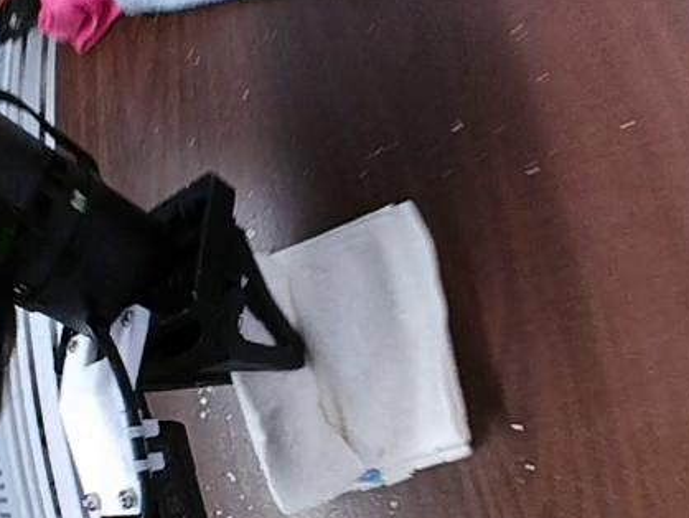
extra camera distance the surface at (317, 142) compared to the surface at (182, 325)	12.3 cm
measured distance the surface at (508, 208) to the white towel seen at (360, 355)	10.6 cm
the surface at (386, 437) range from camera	26.3 cm
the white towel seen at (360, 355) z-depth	27.5 cm
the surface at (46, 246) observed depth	16.9 cm
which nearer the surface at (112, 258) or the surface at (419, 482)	the surface at (112, 258)
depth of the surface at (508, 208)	27.9 cm
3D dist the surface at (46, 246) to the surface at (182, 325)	5.7 cm
